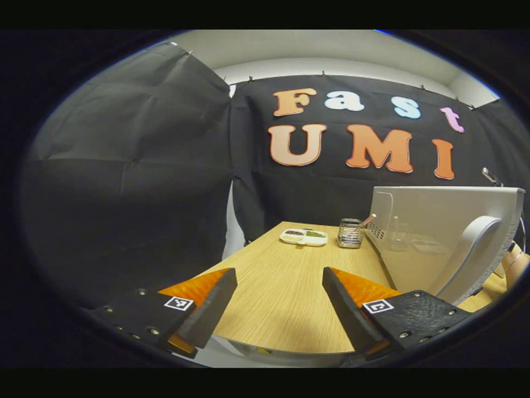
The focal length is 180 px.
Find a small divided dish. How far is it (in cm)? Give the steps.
Position in the image: (303, 236)
Edge pixels: (280, 235), (328, 239)
Span in the image = √((328 - 280)² + (239 - 235)²) = 48 px
Actual span ≈ 17.3 cm
Depth = focal length × actual span / span in the image = 180 × 17.3 / 48 = 64.9 cm
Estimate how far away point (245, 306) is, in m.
0.244
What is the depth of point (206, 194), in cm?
89.4
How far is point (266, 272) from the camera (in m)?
0.375
